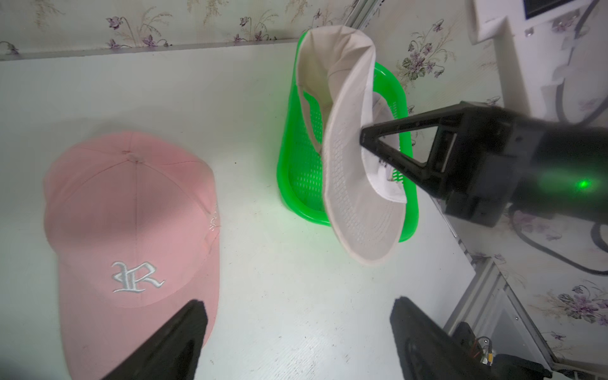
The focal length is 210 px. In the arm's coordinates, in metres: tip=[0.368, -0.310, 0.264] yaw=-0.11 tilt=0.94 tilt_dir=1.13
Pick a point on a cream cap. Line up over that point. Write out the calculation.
Cream cap: pixel (358, 211)
Going straight down, the gripper lands at: (229, 291)
Error right in the image ≈ 0.086 m
Error up in the image ≈ 0.069 m
Image right, in the arm's axes = (cos(yaw), sin(yaw)) = (cos(-0.11), sin(-0.11)) = (0.994, -0.110)
Image up, in the arm's axes = (-sin(yaw), cos(yaw)) = (0.110, 0.994)
Move = error right * image right + error up * image up = 0.086 * (0.994, -0.110) + 0.069 * (0.110, 0.994) = (0.093, 0.059) m
Target = tip + move = (0.368, -0.310) + (0.093, 0.059) = (0.461, -0.251) m
Length of the move = sqrt(0.093^2 + 0.059^2) = 0.110 m
Lined up before moving (within 0.02 m)? 0.110 >= 0.02, so no
